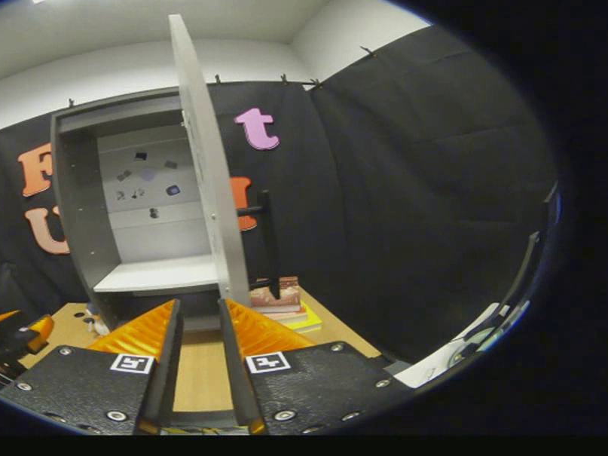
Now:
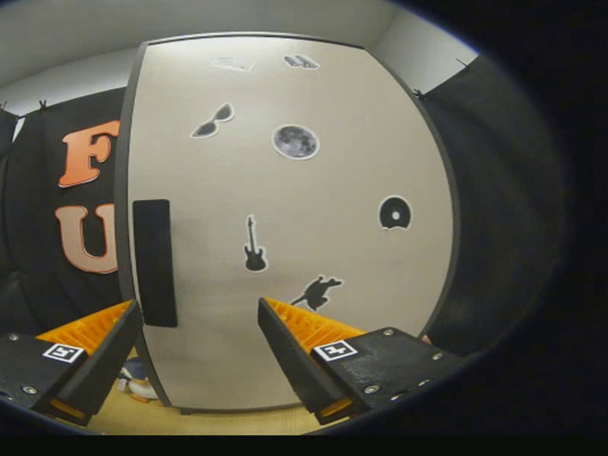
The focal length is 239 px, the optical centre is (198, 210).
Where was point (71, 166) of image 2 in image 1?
[29, 179]
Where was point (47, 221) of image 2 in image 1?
[21, 222]
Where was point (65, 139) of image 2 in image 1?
[20, 158]
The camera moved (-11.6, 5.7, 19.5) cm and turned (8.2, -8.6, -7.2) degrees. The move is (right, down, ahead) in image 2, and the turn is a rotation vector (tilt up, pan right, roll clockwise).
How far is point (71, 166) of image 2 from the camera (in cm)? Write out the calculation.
Match in image 1: (29, 179)
Lens distortion: too large to triangulate
Depth ≈ 70.9 cm
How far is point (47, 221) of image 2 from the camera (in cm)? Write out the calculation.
Match in image 1: (21, 222)
Lens distortion: too large to triangulate
Depth ≈ 73.0 cm
